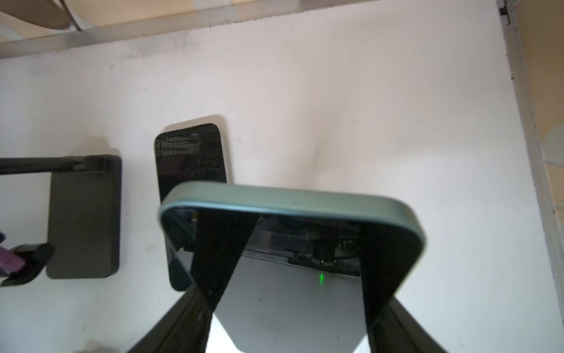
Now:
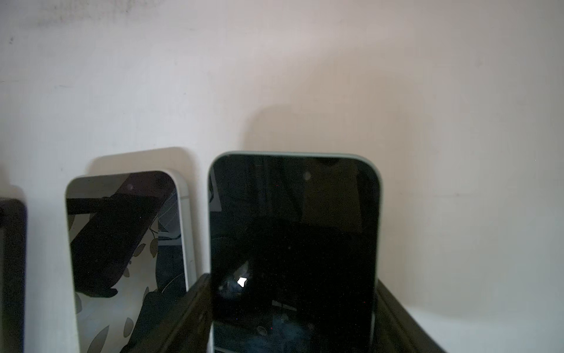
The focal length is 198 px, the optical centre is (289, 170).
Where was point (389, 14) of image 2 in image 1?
[317, 42]
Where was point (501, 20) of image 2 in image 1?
[365, 42]
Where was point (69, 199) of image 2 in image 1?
[155, 147]
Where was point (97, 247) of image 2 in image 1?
[173, 171]
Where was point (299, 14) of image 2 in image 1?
[274, 44]
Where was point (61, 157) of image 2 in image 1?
[145, 128]
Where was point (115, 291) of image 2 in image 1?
hidden
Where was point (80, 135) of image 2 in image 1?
[157, 114]
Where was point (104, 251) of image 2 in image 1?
[177, 173]
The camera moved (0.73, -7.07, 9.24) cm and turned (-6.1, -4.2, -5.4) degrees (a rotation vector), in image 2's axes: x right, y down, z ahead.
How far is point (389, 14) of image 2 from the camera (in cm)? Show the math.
Same point in image 1: (317, 42)
Lens distortion: small, but non-square pixels can throw off triangulation
Depth ≈ 9.6 cm
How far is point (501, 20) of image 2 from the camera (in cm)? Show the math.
Same point in image 1: (365, 42)
Lens distortion: small, but non-square pixels can throw off triangulation
Depth ≈ 9.0 cm
